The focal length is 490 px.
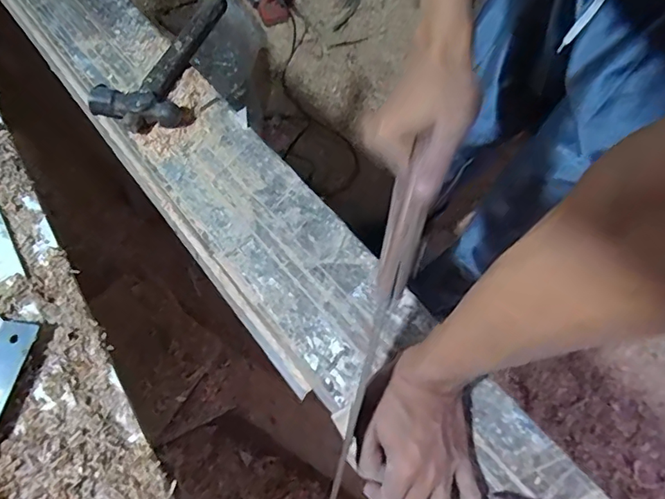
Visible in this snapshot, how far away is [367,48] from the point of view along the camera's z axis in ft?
4.78

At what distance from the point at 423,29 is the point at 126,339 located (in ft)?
2.16

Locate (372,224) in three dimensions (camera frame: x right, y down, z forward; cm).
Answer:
(9.3, -6.2, 124.2)

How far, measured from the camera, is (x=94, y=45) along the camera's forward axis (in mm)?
595

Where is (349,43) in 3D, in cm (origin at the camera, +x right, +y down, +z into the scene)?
(4.5, -61.3, 145.7)

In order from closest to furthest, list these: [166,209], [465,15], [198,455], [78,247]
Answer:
[465,15] → [166,209] → [198,455] → [78,247]

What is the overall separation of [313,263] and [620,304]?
295mm

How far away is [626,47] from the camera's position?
503mm

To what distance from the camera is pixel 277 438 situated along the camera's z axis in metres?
0.85

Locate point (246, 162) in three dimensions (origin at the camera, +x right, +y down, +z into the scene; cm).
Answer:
(-10.0, -10.0, 54.5)

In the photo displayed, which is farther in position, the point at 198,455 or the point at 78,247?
the point at 78,247

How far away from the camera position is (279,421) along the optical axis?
86.8 cm

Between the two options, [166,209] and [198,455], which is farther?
[198,455]

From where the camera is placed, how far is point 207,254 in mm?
504

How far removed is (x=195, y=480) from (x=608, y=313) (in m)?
0.70

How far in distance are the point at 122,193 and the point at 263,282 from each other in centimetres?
63.0

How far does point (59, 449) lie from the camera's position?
0.37 metres

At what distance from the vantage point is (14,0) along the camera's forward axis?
0.63 metres

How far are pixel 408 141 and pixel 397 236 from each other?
6.8cm

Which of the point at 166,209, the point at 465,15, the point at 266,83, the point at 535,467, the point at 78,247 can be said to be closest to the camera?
the point at 465,15

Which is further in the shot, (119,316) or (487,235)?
(119,316)

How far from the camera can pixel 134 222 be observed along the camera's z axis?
3.168 ft

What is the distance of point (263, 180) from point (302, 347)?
0.19 m
